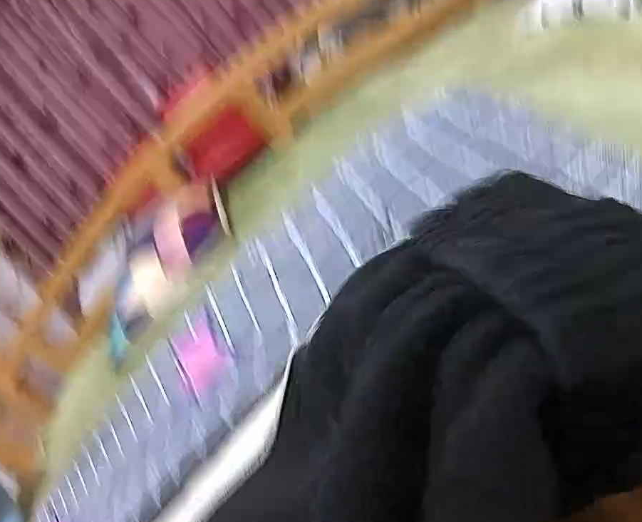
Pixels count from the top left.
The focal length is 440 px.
I'd like the distance from the camera to pixel (263, 58). Use cm. Roughly is fine. Leave out the unit. -> 98
How far from the camera would you say the curtain at (105, 72) is in cm? Roughly is fine. Leave out the unit. -> 207
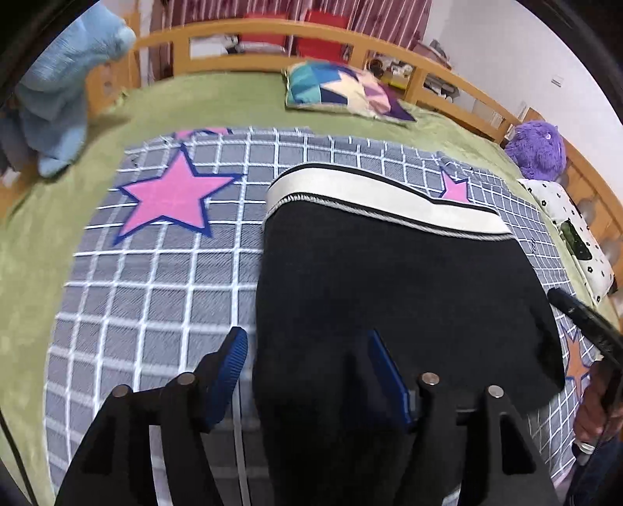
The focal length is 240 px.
I'd like the distance from the camera to the checked blanket at (163, 280). Use cm. Roughly is fine. Leave out the unit. -> 19
How far from the camera would you say pixel (508, 260) is in cm? Roughly is fine. Leave out the unit. -> 20
